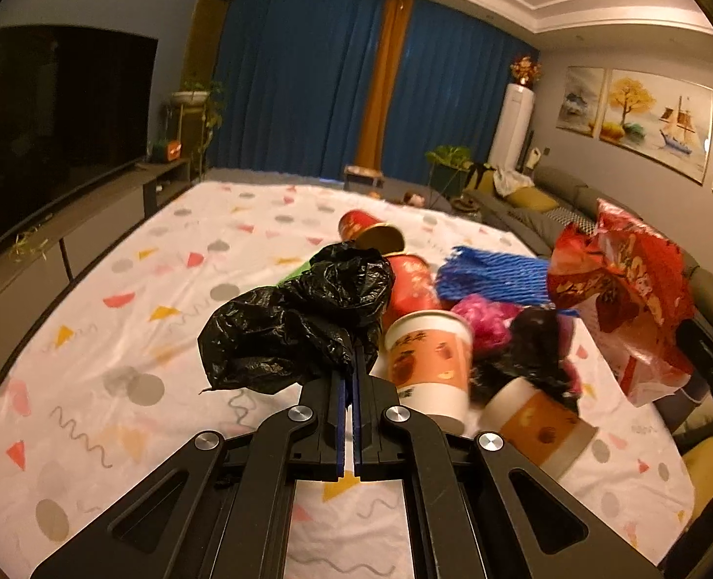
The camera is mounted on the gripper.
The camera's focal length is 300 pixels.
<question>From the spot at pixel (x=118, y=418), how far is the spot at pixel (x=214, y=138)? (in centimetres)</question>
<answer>About 345.8 cm.</answer>
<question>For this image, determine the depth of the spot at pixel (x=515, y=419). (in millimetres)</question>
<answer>About 161 mm.</answer>
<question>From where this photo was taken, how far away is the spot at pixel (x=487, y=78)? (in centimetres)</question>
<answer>About 256.3 cm.</answer>
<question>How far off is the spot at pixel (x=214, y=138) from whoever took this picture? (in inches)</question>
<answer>About 108.4 in.</answer>
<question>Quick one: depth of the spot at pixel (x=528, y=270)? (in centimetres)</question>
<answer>About 27.1 cm.</answer>
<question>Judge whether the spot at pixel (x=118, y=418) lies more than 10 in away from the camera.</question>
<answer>No.</answer>
